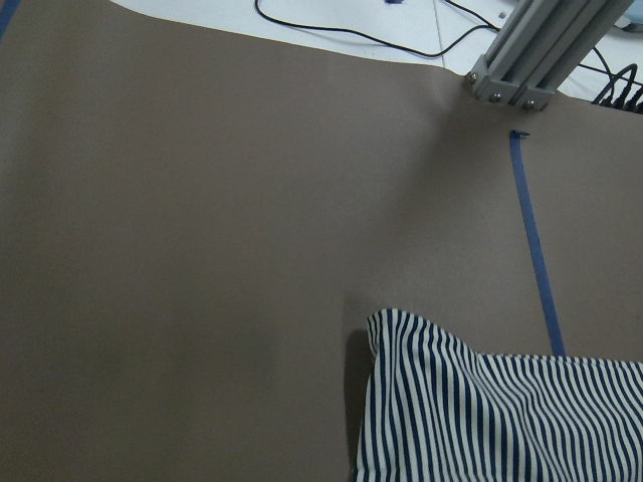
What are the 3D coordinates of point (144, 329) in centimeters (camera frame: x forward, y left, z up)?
(25.8, 9.8, -4.8)

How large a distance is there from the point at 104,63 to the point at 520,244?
330 mm

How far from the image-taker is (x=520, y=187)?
36.9cm

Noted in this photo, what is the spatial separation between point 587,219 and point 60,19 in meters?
0.431

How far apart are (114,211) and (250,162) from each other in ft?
0.310

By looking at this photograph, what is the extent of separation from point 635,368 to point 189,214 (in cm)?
31.3

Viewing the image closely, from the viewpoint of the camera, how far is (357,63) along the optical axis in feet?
1.294

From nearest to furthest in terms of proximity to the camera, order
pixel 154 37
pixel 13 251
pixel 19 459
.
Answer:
pixel 19 459 → pixel 13 251 → pixel 154 37

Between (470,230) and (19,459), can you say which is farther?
(470,230)

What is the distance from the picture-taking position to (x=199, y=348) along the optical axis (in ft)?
0.852

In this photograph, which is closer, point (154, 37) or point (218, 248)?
point (218, 248)

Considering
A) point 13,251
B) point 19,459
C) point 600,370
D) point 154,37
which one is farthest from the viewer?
point 154,37

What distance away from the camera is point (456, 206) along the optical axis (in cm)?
34.6

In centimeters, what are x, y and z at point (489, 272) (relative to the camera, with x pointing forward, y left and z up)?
(32.5, -11.7, -2.0)

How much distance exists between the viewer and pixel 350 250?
0.310 meters

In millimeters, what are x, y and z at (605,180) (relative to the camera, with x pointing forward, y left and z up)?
(393, -239, 54)

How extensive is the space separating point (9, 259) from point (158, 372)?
10.6 centimetres

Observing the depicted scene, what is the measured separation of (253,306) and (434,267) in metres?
0.125

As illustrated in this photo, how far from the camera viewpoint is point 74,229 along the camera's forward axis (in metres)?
0.276

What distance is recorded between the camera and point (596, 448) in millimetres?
277

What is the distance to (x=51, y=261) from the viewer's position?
0.265 meters

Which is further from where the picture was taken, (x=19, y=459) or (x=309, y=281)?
(x=309, y=281)

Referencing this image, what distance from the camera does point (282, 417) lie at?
25.3cm
